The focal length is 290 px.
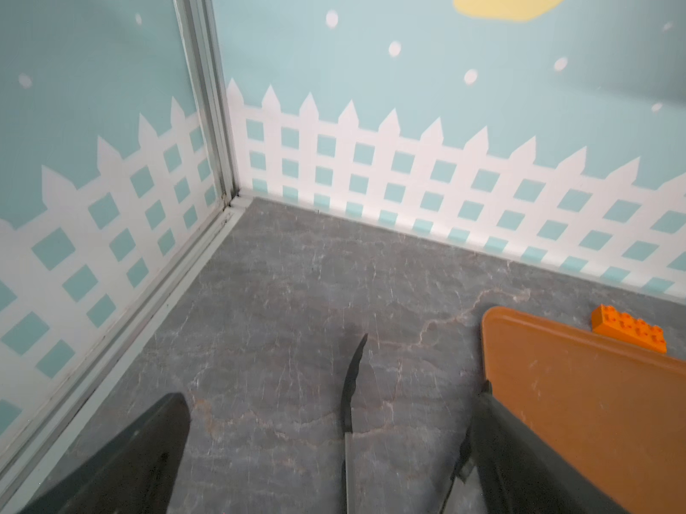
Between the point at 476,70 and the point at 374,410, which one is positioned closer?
the point at 374,410

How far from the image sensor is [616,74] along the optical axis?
323 millimetres

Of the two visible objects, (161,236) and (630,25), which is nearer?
(630,25)

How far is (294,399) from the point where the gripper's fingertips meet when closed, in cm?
21.1

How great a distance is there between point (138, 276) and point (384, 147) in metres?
0.39

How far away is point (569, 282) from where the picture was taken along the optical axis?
435mm

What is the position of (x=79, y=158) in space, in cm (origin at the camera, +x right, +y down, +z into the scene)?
(-25.9, -9.1, 26.6)

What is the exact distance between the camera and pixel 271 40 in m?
0.37

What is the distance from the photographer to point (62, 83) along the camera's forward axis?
9.31 inches

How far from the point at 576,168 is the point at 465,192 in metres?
0.13

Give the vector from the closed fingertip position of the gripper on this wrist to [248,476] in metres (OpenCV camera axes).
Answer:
(-0.073, 0.123, 0.146)

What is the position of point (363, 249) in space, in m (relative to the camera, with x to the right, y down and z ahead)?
(0.030, -0.012, 0.433)

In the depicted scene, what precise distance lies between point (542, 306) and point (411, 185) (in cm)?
23.6

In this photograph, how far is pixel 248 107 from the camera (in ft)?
1.42

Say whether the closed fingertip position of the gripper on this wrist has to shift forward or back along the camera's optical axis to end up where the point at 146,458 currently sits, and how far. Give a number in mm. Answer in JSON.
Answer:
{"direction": "back", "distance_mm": 21}

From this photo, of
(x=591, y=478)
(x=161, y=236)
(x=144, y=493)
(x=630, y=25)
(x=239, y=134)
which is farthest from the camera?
(x=239, y=134)

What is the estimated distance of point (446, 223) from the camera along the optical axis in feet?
1.60

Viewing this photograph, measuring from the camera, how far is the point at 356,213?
514mm

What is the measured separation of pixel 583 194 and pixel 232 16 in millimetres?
521

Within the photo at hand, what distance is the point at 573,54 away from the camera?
0.32 metres

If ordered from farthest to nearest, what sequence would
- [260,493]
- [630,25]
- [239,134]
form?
[239,134], [630,25], [260,493]

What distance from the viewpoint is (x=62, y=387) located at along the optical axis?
0.30 m

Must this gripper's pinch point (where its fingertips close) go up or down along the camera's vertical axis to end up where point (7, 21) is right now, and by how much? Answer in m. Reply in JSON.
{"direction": "up", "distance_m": 0.210}

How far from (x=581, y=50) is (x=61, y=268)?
58.3cm

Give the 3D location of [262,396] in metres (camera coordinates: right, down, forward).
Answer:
(-0.080, 0.128, 0.283)

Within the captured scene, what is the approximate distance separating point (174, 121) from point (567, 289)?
0.59 meters

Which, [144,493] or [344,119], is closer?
[144,493]
